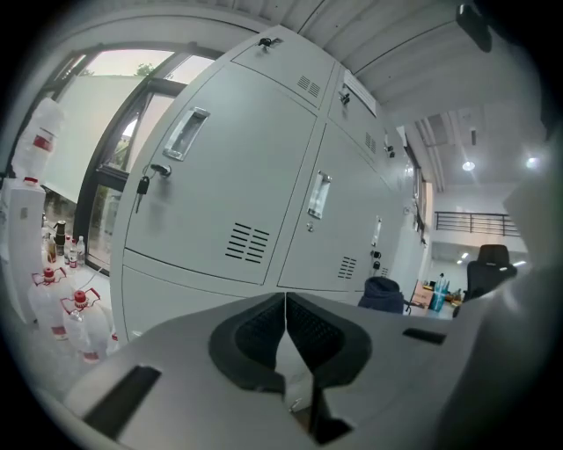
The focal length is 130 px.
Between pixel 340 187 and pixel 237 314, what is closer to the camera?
pixel 237 314

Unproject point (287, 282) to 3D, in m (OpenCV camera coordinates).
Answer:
(0.010, 0.126, 0.275)

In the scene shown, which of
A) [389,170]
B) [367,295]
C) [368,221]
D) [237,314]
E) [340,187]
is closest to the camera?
[237,314]

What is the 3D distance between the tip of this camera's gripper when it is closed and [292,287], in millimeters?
194

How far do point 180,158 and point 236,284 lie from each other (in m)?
0.245

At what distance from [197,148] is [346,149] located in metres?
0.379

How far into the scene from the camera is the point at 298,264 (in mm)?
285

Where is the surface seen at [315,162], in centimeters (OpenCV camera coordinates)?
(7.7, -15.0, 29.3)

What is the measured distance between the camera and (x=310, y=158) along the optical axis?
11.27 inches

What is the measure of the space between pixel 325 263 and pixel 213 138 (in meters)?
0.366

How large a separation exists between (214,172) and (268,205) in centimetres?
11.4

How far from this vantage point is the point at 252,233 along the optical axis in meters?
0.238

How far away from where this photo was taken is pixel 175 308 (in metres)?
0.181

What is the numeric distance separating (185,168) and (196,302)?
0.239m

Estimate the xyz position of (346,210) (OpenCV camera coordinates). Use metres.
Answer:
(0.174, -0.040, 0.344)

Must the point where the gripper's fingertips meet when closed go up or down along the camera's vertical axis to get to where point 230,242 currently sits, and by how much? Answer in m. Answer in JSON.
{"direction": "up", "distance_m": 0.023}

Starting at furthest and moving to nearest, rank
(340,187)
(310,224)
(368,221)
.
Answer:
(368,221) → (340,187) → (310,224)

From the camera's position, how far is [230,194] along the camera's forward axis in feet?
0.719

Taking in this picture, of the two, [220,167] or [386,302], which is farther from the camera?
[220,167]

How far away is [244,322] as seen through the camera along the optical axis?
5.8cm

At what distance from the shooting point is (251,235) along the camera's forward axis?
0.782 feet

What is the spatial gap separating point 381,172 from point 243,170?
0.516 meters

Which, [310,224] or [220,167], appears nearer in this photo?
[220,167]

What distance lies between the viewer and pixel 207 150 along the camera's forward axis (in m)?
0.195

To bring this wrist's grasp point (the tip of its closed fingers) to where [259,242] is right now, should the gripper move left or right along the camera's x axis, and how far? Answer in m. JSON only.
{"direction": "left", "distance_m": 0.052}

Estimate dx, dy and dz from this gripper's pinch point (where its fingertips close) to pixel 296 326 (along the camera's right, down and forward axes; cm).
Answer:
(0.2, 2.5, -2.3)

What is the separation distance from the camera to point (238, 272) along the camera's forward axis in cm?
23.1
